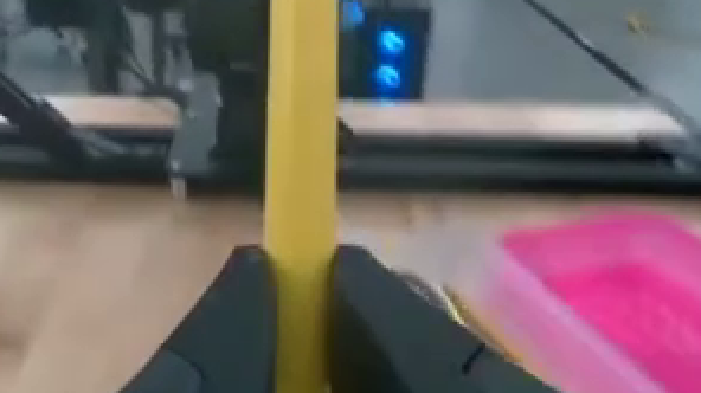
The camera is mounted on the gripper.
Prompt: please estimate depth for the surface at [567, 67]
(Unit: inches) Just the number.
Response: 142.7

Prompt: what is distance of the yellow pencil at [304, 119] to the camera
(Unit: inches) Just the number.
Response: 4.0

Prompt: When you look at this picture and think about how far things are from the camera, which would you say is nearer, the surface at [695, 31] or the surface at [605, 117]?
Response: surface at [605, 117]

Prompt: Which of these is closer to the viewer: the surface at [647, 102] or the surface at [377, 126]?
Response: surface at [377, 126]

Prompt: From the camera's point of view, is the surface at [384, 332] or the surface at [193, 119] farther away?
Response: surface at [193, 119]

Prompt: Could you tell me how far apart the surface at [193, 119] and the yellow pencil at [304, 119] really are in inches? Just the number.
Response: 21.7

